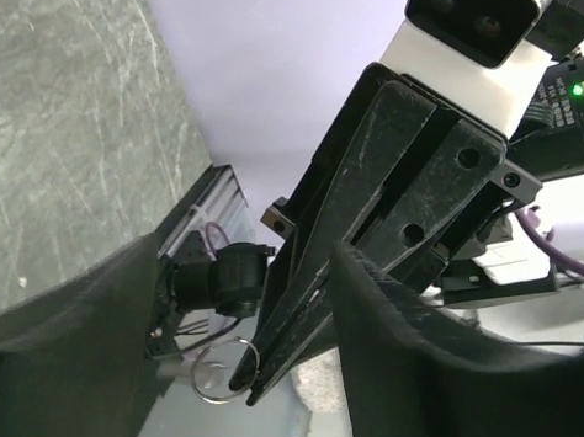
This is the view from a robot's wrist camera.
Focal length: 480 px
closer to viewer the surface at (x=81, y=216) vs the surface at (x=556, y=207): surface at (x=81, y=216)
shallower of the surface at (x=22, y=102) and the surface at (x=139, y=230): surface at (x=22, y=102)
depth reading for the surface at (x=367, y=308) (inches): 3.7
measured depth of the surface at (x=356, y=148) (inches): 7.0
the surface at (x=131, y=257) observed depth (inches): 4.7
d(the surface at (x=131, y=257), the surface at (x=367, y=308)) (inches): 2.4
